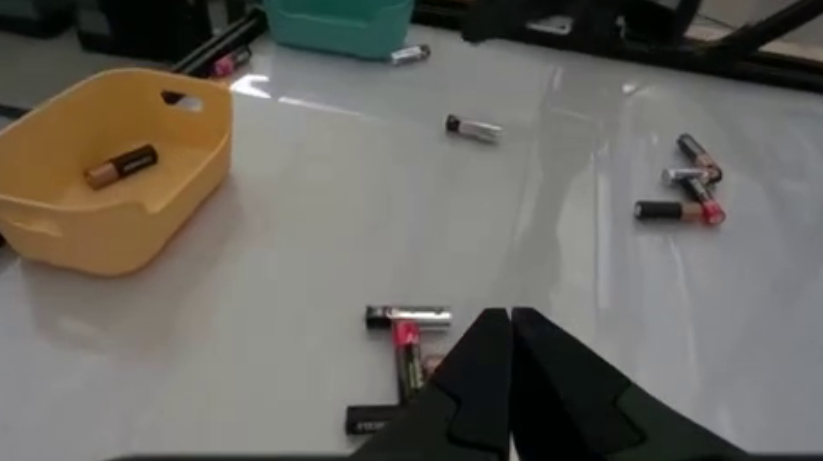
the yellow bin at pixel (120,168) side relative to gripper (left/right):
left
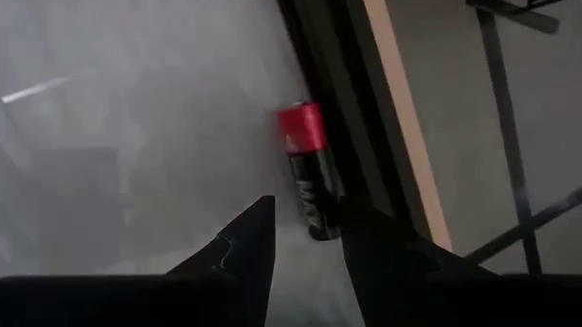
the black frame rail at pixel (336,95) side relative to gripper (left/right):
right
